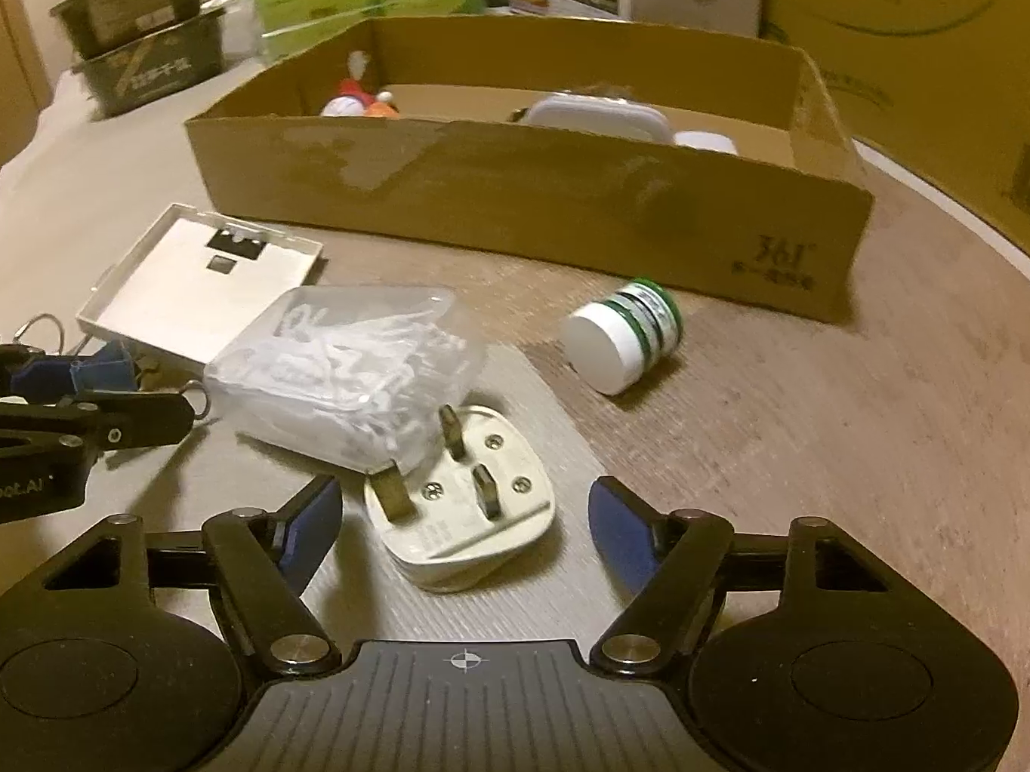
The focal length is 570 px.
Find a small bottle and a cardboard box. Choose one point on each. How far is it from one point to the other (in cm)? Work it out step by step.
Small bottle: pixel (623, 334), depth ~ 17.5 cm
Cardboard box: pixel (766, 225), depth ~ 18.8 cm
Offset across the image ~ 7.5 cm
Depth offset = 18.8 - 17.5 = 1.3 cm
Total distance = sqrt(offset across the image**2 + depth offset**2) = sqrt(7.5**2 + 1.3**2) = 7.6 cm
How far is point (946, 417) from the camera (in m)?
0.162
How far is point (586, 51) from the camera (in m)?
0.353
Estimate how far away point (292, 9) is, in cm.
48.6
